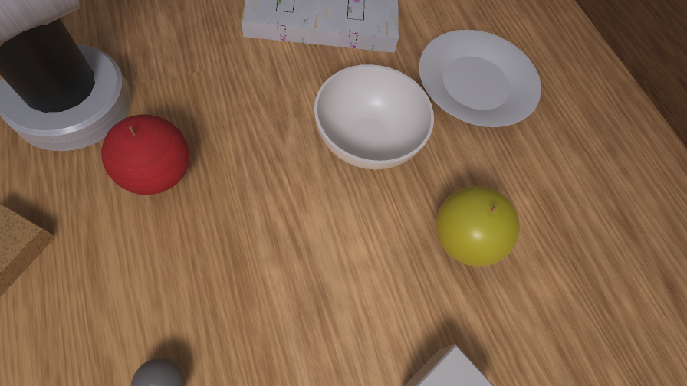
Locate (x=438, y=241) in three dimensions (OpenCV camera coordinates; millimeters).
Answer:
(96, 49, 434)

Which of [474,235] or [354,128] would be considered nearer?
[474,235]

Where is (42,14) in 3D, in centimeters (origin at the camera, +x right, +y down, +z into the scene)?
(-23.4, -13.9, 33.4)

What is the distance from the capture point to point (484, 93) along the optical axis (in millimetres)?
519

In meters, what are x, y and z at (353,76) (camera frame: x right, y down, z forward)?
(0.011, -0.127, 0.468)

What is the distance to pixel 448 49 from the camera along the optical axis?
0.537m

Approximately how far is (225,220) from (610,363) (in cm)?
38.7

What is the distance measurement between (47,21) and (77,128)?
10.3cm

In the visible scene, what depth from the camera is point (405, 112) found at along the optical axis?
1.569 feet

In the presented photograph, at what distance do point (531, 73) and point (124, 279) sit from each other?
50.4 cm

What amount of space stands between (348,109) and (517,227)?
21.9 cm

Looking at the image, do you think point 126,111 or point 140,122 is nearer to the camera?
point 140,122

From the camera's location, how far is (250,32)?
522 millimetres

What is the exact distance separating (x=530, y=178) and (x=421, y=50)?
21.1cm

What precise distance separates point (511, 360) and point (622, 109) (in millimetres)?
352

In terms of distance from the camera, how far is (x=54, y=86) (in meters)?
0.393

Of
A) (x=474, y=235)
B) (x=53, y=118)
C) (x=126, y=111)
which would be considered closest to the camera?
(x=474, y=235)

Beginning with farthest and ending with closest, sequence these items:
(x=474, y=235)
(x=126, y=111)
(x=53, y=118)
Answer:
(x=126, y=111), (x=53, y=118), (x=474, y=235)

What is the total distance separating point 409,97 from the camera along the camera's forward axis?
0.470 m

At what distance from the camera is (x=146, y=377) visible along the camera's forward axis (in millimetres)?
321

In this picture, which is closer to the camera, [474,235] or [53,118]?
[474,235]

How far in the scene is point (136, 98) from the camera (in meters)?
0.475

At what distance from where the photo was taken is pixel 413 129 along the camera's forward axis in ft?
1.534
